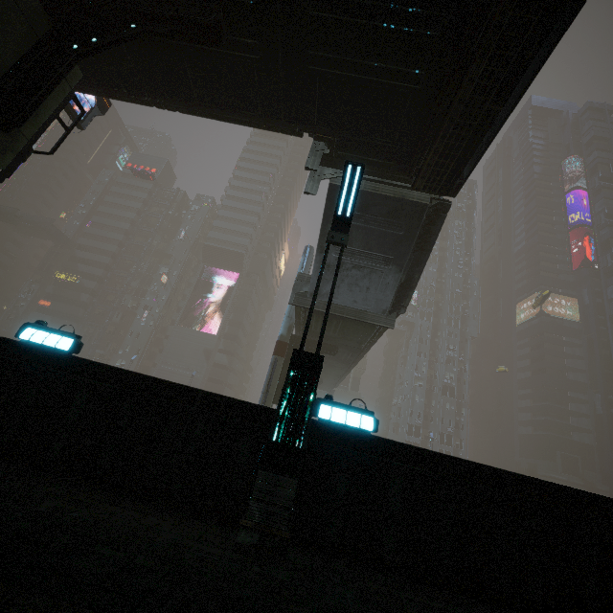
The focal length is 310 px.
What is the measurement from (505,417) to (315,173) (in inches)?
3073

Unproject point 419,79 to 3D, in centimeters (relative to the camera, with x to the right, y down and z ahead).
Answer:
(306, -618, 832)

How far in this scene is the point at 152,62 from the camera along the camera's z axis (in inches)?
382

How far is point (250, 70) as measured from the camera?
919 centimetres

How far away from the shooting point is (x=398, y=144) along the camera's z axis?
10.2m

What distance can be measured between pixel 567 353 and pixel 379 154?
256 feet

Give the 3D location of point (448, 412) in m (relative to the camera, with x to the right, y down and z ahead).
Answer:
(27.57, 20.51, 59.41)

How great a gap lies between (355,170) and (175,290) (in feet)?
227

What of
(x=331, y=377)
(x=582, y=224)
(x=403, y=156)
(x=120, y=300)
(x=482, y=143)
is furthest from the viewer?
(x=582, y=224)

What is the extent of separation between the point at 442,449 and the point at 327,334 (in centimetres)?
5008

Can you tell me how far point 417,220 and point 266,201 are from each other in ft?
214

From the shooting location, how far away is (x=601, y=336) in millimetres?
64438

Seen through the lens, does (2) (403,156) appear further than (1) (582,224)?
No

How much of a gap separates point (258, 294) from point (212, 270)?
14.0 m

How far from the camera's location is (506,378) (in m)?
72.5

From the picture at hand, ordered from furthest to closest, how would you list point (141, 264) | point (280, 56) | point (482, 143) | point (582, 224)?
point (582, 224)
point (141, 264)
point (482, 143)
point (280, 56)

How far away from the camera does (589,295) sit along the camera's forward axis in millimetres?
68625

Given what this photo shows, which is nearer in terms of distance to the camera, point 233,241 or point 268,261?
point 233,241

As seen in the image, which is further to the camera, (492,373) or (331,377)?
(492,373)

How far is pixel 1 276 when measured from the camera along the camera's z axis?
68812 mm

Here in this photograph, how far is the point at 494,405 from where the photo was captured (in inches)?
2847

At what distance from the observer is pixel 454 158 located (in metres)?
9.51

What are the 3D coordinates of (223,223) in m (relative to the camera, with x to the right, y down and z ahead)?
(-18.25, -18.25, 67.50)
